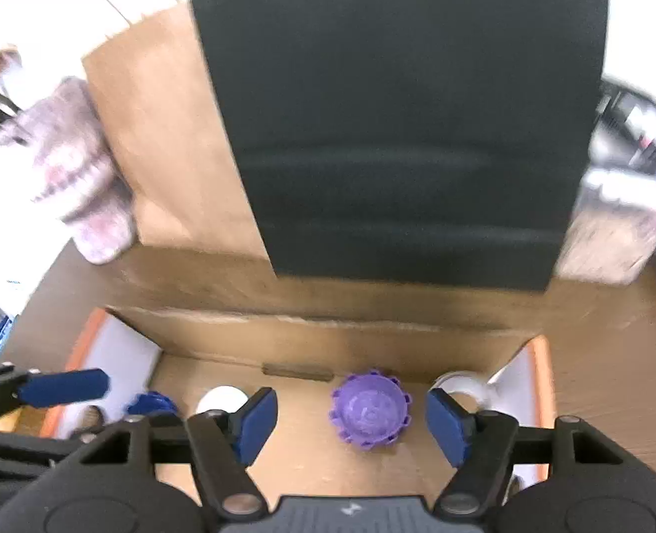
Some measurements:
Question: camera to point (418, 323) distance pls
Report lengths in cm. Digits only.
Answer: 29.5

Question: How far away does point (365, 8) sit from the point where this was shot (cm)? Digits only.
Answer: 17.6

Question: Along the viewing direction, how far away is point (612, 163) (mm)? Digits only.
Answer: 196

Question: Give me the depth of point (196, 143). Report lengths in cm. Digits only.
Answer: 31.8

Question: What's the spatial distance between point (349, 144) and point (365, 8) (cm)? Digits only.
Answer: 9.8

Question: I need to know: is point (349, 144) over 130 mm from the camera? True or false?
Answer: True.

